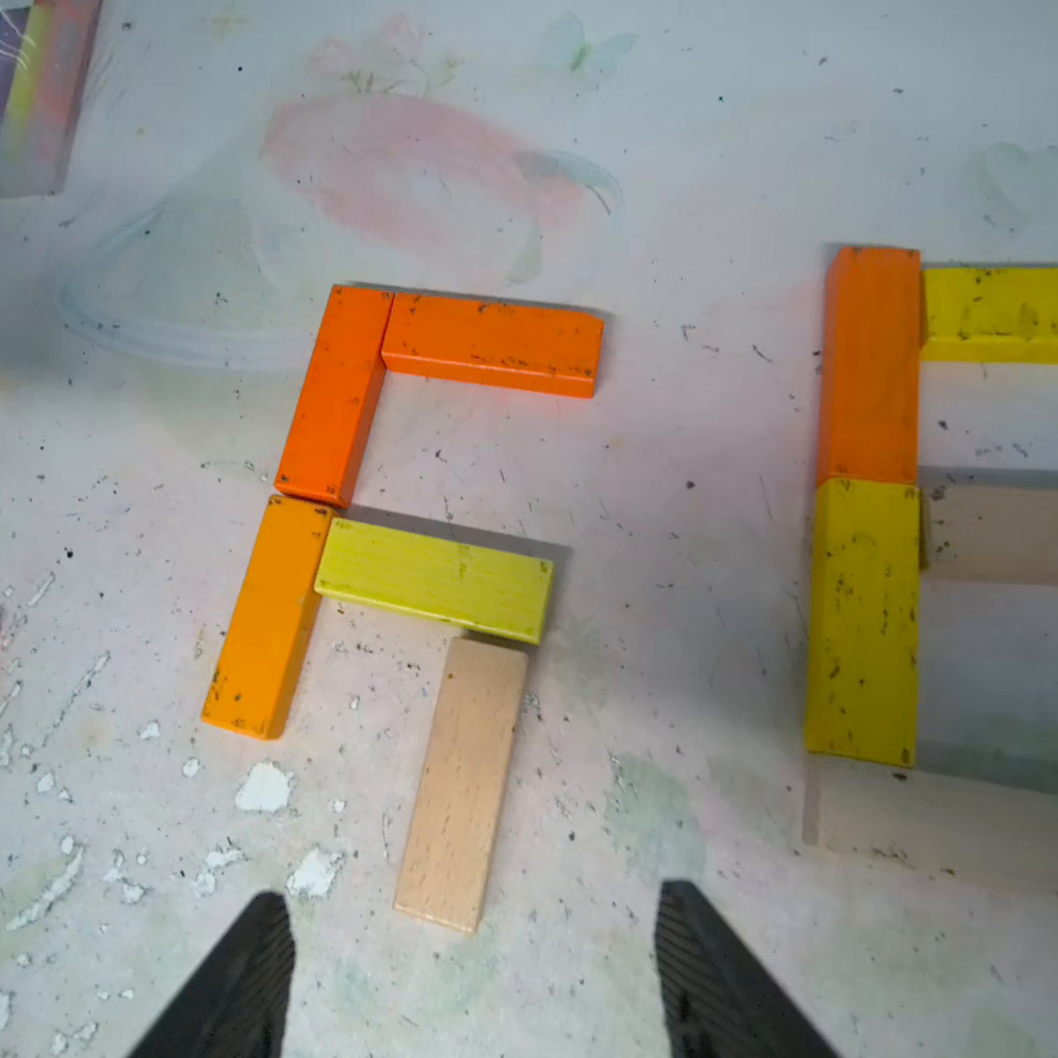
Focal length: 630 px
From where the picture was taken, the plain tan wooden bar is about 22.4 cm away.
The real width of the plain tan wooden bar is roughly 3.0 cm.
